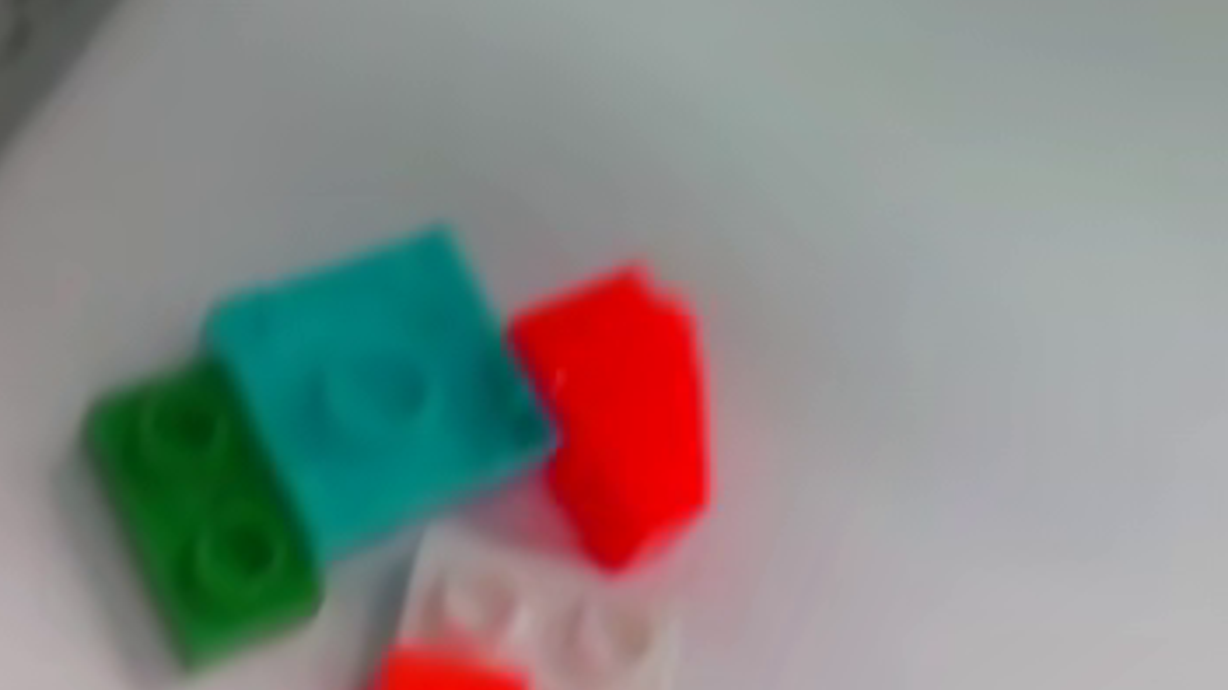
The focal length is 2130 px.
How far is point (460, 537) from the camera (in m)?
0.245
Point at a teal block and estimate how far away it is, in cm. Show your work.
Location: (379, 397)
Opposite edges: (321, 271), (438, 514)
Size in the image = √((438 − 321)² + (514 − 271)²) = 270 px
True size ≈ 3.1 cm
Depth = focal length × true size / size in the image = 2130 × 3.1 / 270 = 24.5 cm
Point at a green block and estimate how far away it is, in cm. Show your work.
Location: (204, 509)
Opposite edges: (139, 378), (260, 639)
Size in the image = √((260 − 139)² + (639 − 378)²) = 288 px
True size ≈ 3.2 cm
Depth = focal length × true size / size in the image = 2130 × 3.2 / 288 = 23.7 cm
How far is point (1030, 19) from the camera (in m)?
0.318
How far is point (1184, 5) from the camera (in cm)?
33.1
